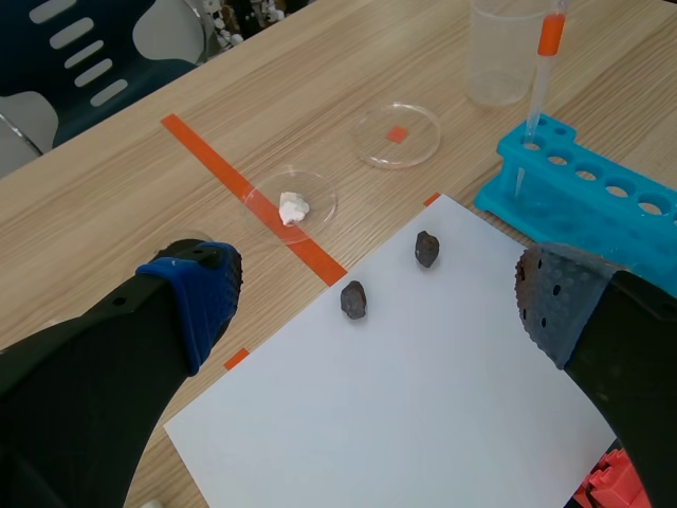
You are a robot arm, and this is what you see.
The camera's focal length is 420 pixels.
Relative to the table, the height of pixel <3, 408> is 9.6 inches.
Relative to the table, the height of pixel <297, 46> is 0.0 inches.
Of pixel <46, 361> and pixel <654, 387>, pixel <654, 387> is lower.
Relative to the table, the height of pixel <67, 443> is 9.0 inches.
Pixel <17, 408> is 9.5 inches above the table.
